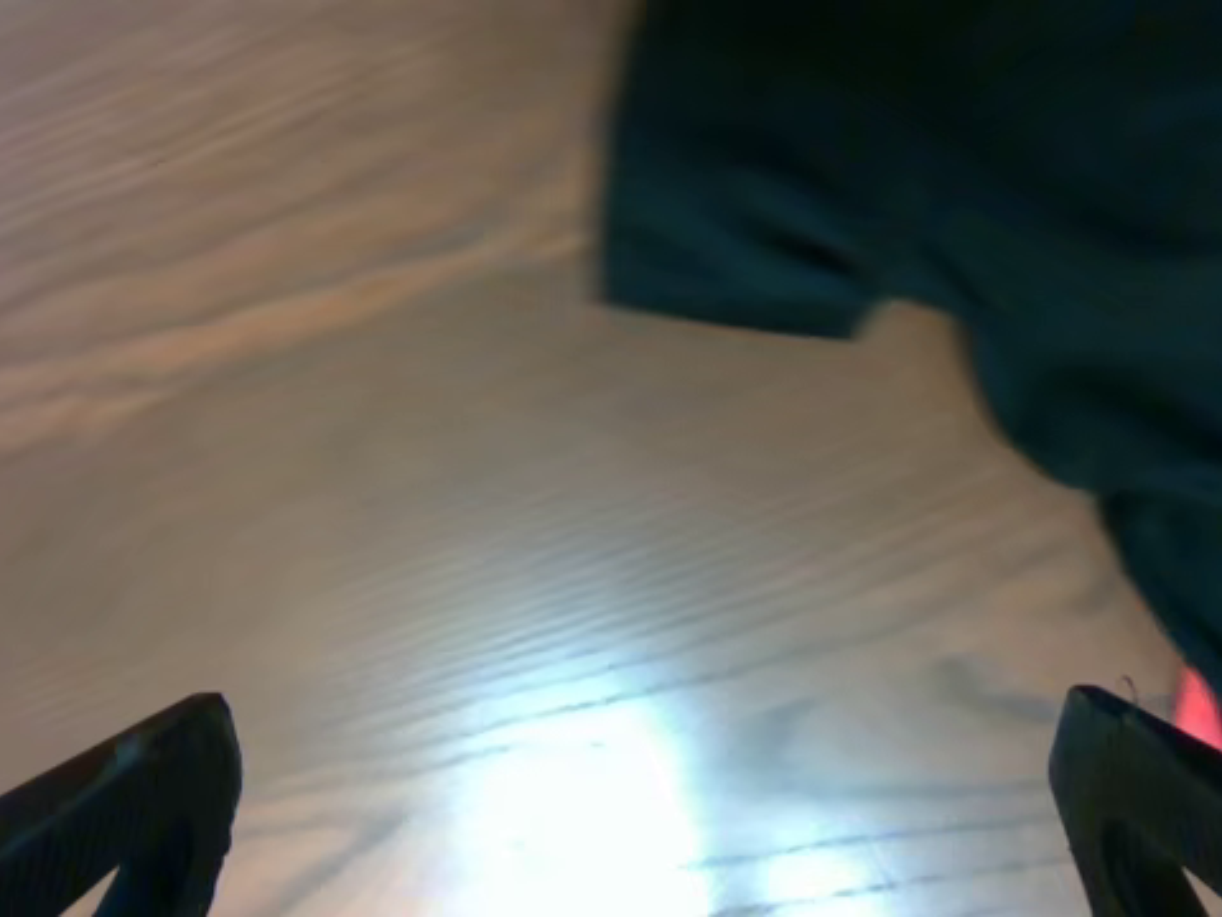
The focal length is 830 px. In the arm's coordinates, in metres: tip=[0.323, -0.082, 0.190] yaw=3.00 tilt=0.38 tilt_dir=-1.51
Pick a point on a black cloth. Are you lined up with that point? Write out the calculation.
Black cloth: at (1146, 179)
Spot straight below the gripper: (686, 520)
Offset right in the picture ≈ 0.142 m
Offset up in the picture ≈ 0.112 m
Picture right, in the arm's axes = (cos(yaw), sin(yaw)) = (cos(3.00), sin(3.00)) = (-0.990, 0.141)
Picture up, in the arm's axes = (-sin(yaw), cos(yaw)) = (-0.141, -0.990)
Move = offset right × picture right + offset up × picture up = 0.142 × (-0.990, 0.141) + 0.112 × (-0.141, -0.990) = (-0.156, -0.091) m
Target = tip + move = (0.323, -0.082) + (-0.156, -0.091) = (0.167, -0.173) m
Length of the move = √((-0.156)² + (-0.091)²) = 0.181 m
Lined up (within 0.02 m)? 0.181 ≥ 0.02, so no
